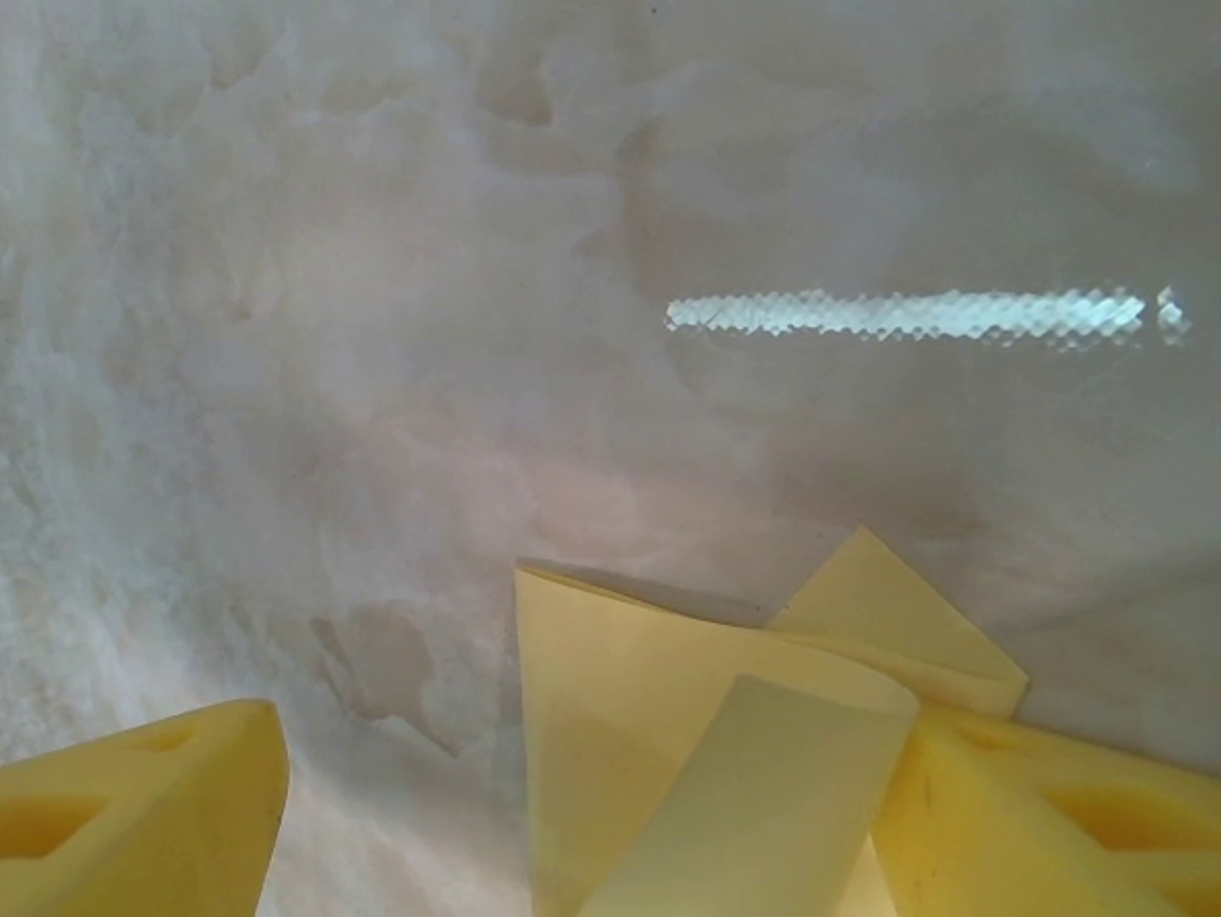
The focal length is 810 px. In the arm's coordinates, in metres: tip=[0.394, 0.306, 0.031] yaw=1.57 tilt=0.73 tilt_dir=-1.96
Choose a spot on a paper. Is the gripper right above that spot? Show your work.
Paper: pixel (677, 735)
Where the gripper would land: (678, 669)
Error right in the picture ≈ -0.001 m
Error up in the picture ≈ -0.010 m
Picture right, in the arm's axes = (cos(yaw), sin(yaw)) = (cos(1.57), sin(1.57)) = (0.001, 1.000)
Picture up, in the arm's axes = (-sin(yaw), cos(yaw)) = (-1.000, 0.001)
Move = error right × picture right + error up × picture up = -0.001 × (0.001, 1.000) + (-0.010) × (-1.000, 0.001) = (0.010, -0.001) m
Target = tip + move = (0.394, 0.306) + (0.010, -0.001) = (0.404, 0.305) m
Distance to move = √(0.010² + (-0.001)²) = 0.010 m
Lined up (within 0.02 m)? 0.010 < 0.02, so yes
